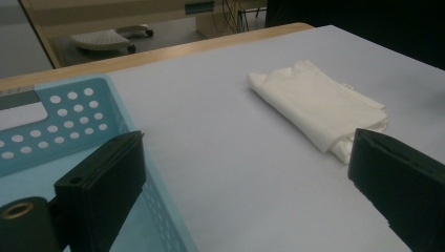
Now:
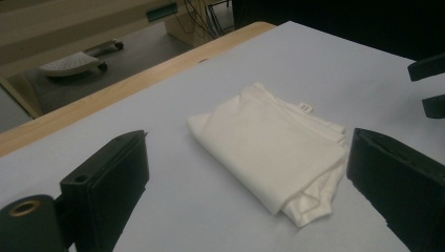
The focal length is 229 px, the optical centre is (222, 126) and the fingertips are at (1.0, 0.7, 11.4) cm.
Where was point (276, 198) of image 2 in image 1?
[329, 136]
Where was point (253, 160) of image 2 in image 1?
[308, 109]
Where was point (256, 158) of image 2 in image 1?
[310, 108]
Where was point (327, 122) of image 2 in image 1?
[369, 98]
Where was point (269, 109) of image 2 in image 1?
[320, 79]
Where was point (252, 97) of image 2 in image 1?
[304, 68]
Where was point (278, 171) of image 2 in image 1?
[330, 120]
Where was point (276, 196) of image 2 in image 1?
[329, 134]
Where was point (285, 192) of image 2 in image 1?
[337, 132]
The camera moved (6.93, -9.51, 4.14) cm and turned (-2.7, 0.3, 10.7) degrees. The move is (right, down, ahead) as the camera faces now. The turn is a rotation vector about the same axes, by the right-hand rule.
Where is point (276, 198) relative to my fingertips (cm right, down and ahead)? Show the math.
Match in image 1: (329, 136)
Lens distortion: small
With the camera's turn undone = (329, 136) rotated by (2.7, -0.3, -10.7) degrees = (327, 105)
Shift in y = 105 - 198 = -93 px
Pixels from centre = 105 - 126 = -21 px
Depth = (focal length * move down - pixels from centre * move ahead) / shift = (229 * (-9.51) - (-21) * 4.14) / (-93) = (-2177.79 - (-86.94)) / (-93) = -2090.85 / (-93) = 22.5 cm
Right of the camera = (x - centre x) * depth / focal length = (276 - 222) * 22.5 / 229 = 5.3 cm
Down from the camera = (y - centre y) * depth / focal length = (198 - 126) * 22.5 / 229 = 7.1 cm
From the fingertips = (right, down, depth) - fingertips = (5.3, 7.1, 22.5) - (1.0, 0.7, 11.4) = (4.3, 6.4, 11.1) cm
Between the fingers? no
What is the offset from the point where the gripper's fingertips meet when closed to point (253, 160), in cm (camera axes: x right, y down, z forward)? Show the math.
Match in image 1: (308, 109)
Lens distortion: small
With the camera's turn undone = (308, 109) rotated by (2.7, -0.3, -10.7) degrees = (301, 83)
Shift in y = 83 - 160 = -77 px
Pixels from centre = 83 - 126 = -43 px
Depth = (focal length * move down - pixels from centre * move ahead) / shift = (229 * (-9.51) - (-43) * 4.14) / (-77) = (-2177.79 - (-178.02)) / (-77) = -1999.77 / (-77) = 26.0 cm
Right of the camera = (x - centre x) * depth / focal length = (253 - 222) * 26.0 / 229 = 3.5 cm
Down from the camera = (y - centre y) * depth / focal length = (160 - 126) * 26.0 / 229 = 3.9 cm
From the fingertips = (right, down, depth) - fingertips = (3.5, 3.9, 26.0) - (1.0, 0.7, 11.4) = (2.5, 3.2, 14.6) cm
Between the fingers? no
